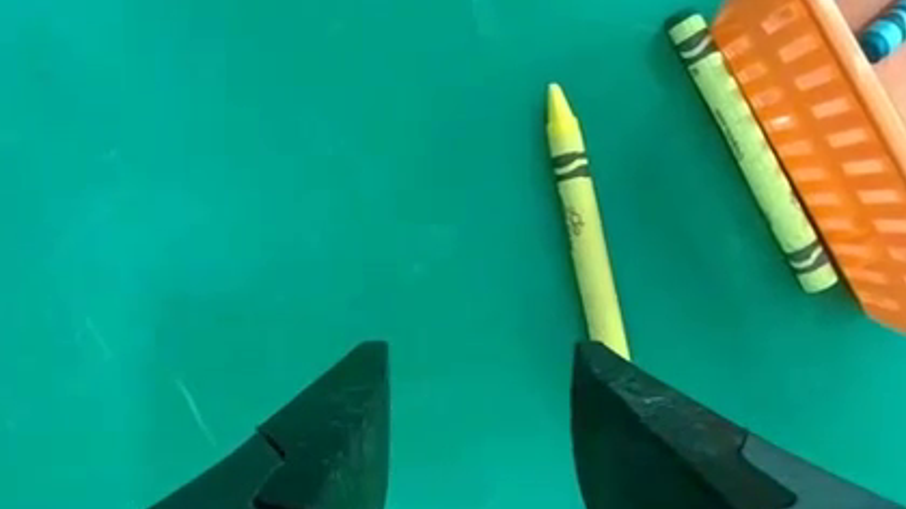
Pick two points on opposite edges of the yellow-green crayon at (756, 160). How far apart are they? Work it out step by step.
True size ≈ 7.7 cm
Endpoints: (681, 17), (823, 288)
Size in the image = √((823 - 681)² + (288 - 17)²) = 306 px
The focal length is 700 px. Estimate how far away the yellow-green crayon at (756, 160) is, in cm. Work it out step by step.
Distance = focal length × true size / size in the image = 700 × 7.7 / 306 = 17.6 cm
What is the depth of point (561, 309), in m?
0.178
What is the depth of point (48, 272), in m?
0.169
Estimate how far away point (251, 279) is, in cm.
17.2
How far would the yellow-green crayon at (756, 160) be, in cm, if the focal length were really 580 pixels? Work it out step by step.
Distance = focal length × true size / size in the image = 580 × 7.7 / 306 = 14.6 cm
